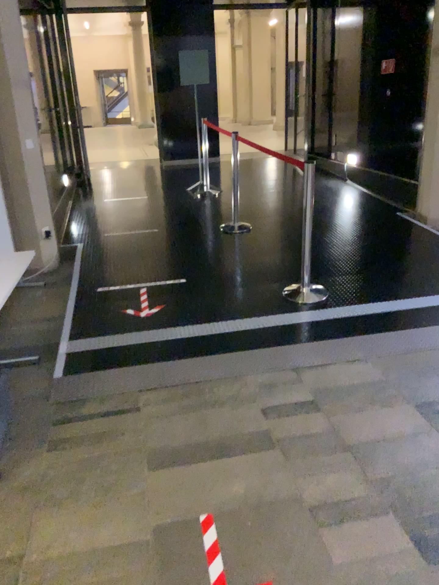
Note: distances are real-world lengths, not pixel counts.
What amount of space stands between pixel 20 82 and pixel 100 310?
2.36m

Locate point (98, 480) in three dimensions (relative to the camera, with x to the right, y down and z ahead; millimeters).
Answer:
(-515, 831, 2094)

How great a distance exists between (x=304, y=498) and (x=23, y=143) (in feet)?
12.9

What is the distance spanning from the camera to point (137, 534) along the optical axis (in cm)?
182

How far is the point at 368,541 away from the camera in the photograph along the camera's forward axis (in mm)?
1746

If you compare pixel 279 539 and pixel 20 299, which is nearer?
pixel 279 539

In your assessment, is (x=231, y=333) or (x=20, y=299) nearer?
(x=231, y=333)

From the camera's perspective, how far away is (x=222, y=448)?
2.26 meters

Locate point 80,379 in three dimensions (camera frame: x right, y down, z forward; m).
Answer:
(-0.81, 0.55, 2.87)

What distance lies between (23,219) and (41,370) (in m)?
2.04

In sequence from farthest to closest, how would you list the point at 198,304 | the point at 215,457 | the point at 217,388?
the point at 198,304, the point at 217,388, the point at 215,457

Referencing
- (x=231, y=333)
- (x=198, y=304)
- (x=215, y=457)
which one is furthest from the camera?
(x=198, y=304)

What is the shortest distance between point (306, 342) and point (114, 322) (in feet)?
4.43

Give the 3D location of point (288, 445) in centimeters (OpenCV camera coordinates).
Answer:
(32, 74, 225)

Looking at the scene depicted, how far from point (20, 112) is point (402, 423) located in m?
4.07

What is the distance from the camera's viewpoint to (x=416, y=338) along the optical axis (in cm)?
317

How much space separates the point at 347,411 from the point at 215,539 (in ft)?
3.30

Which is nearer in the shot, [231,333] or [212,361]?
[212,361]

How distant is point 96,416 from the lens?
2.53 meters

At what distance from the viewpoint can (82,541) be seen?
1.80 m

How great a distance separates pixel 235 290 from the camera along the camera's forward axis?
3.91 meters

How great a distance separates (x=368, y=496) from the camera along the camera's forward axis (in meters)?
1.94

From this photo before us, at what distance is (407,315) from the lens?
348 cm
